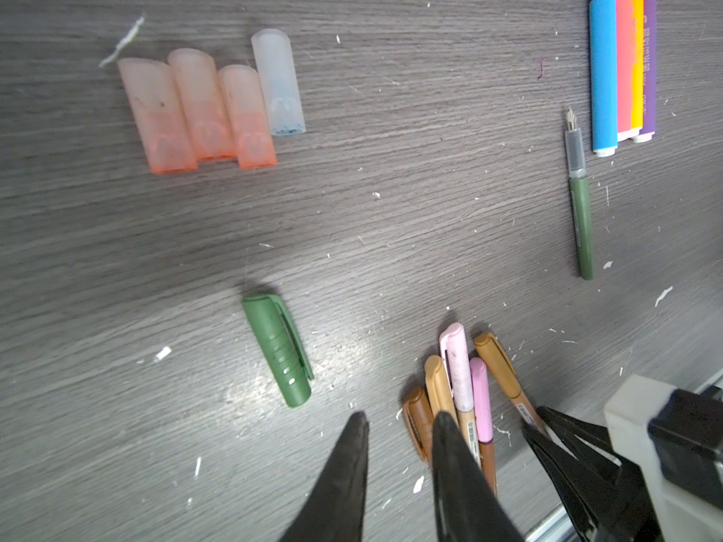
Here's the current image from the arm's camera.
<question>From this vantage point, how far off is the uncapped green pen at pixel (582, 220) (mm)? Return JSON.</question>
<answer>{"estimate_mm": 212}</answer>
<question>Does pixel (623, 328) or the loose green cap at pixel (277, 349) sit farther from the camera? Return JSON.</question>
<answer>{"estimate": "pixel (623, 328)"}</answer>
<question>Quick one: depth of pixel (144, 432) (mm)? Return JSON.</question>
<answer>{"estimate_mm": 151}</answer>
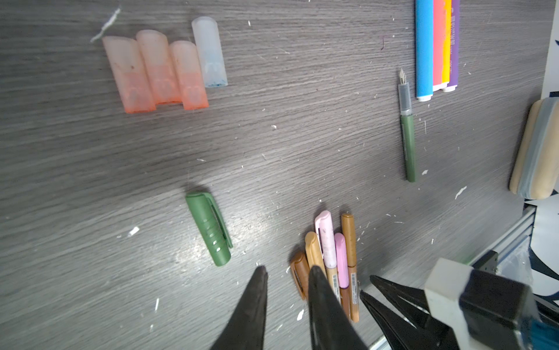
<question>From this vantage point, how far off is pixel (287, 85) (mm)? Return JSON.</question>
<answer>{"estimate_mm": 161}</answer>
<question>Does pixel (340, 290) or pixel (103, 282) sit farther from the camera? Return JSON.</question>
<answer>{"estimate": "pixel (340, 290)"}</answer>
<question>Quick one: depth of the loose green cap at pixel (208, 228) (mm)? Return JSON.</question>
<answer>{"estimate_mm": 140}</answer>
